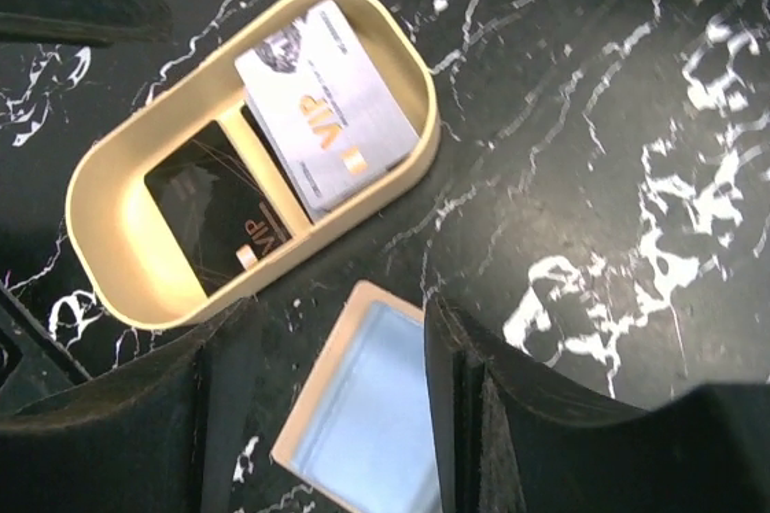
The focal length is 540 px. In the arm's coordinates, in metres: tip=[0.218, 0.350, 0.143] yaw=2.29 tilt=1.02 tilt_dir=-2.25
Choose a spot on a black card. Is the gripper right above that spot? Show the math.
Black card: pixel (224, 224)
Where the gripper would land: (412, 307)
Offset right in the image ≈ -0.098 m
Offset up in the image ≈ 0.045 m
Image right, in the arm's axes = (cos(yaw), sin(yaw)) = (cos(2.29), sin(2.29)) = (-0.659, 0.752)
Image up, in the arm's axes = (-sin(yaw), cos(yaw)) = (-0.752, -0.659)
Move = offset right × image right + offset up × image up = -0.098 × (-0.659, 0.752) + 0.045 × (-0.752, -0.659) = (0.031, -0.103) m
Target = tip + move = (0.218, 0.350) + (0.031, -0.103) = (0.249, 0.247) m
Length of the move = √(0.031² + (-0.103)²) = 0.108 m
Lined up (within 0.02 m)? 0.108 ≥ 0.02, so no
